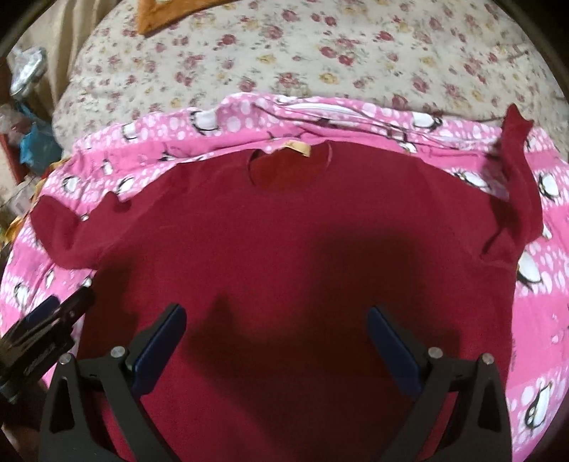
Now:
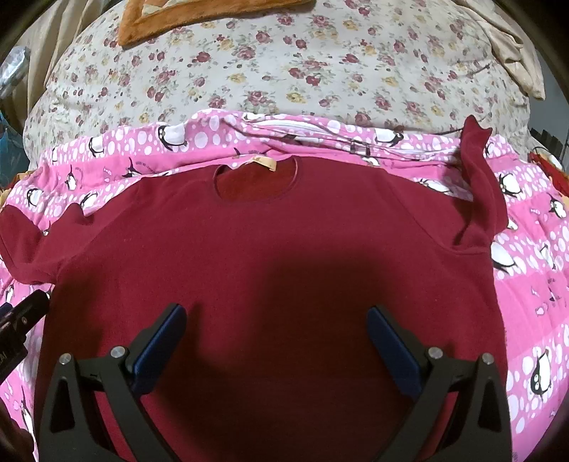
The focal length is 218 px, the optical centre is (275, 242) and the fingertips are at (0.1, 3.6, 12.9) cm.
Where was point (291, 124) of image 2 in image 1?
[324, 107]
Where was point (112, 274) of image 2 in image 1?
[149, 261]
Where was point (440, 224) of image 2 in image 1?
[472, 226]
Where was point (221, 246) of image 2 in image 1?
[252, 236]
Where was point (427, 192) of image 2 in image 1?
[463, 187]
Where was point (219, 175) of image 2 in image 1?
[253, 160]
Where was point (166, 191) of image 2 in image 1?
[201, 176]
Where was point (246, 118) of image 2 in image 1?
[278, 101]
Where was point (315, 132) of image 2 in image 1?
[350, 116]
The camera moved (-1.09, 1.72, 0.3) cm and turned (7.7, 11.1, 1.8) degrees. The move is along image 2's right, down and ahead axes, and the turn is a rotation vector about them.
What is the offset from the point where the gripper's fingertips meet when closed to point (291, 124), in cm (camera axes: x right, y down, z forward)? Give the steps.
In image 1: (324, 107)
Lens distortion: too large to triangulate
Depth ≈ 25.3 cm
Right of the camera ≈ 2.1 cm
Down from the camera ≈ -15.3 cm
Offset = (right, down, depth) − fingertips = (2.1, -15.3, 25.3) − (0.1, 3.6, 12.9) = (2.0, -18.9, 12.4) cm
Between the fingers? no
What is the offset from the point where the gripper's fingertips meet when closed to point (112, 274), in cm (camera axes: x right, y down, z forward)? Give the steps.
In image 1: (149, 261)
Lens distortion: too large to triangulate
Depth ≈ 14.3 cm
Right of the camera ≈ -13.5 cm
Down from the camera ≈ 2.7 cm
Offset = (right, down, depth) − fingertips = (-13.5, 2.7, 14.3) − (0.1, 3.6, 12.9) = (-13.6, -0.9, 1.4) cm
Between the fingers? no
